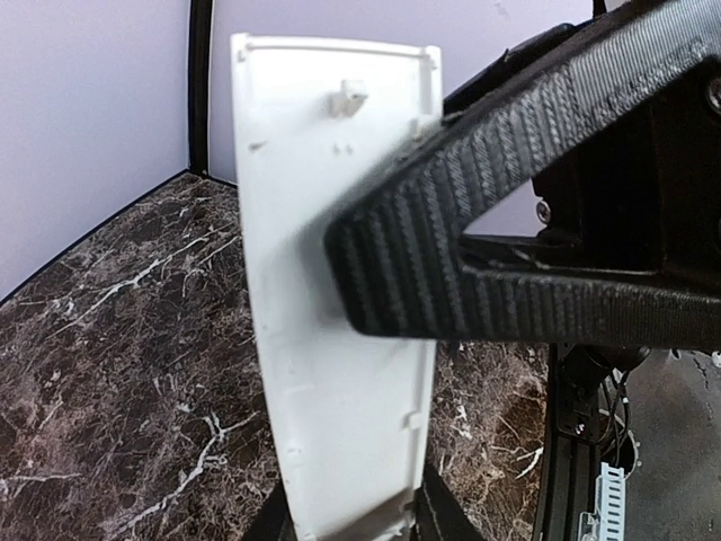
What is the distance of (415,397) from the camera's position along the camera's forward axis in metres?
0.06

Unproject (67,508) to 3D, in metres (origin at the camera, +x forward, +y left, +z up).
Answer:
(0.240, 0.260, -0.217)

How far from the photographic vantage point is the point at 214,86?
66.6 centimetres

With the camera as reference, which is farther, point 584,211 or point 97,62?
point 97,62

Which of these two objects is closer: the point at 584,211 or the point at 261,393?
the point at 584,211

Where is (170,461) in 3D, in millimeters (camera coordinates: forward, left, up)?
(308, 170, -178)

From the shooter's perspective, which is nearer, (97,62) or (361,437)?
(361,437)

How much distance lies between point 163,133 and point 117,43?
21.3 centimetres

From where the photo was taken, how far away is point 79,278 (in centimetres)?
44.8

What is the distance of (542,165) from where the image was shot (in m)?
0.04

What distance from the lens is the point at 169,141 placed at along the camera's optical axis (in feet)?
2.18

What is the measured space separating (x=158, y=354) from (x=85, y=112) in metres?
0.39

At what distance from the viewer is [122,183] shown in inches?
23.07

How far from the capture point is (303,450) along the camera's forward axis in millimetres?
61

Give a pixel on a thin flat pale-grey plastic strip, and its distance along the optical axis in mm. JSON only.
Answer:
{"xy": [338, 428], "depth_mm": 62}

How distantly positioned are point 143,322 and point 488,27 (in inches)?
23.67

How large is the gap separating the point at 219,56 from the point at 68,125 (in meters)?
0.32

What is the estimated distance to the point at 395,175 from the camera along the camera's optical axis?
1.74 inches
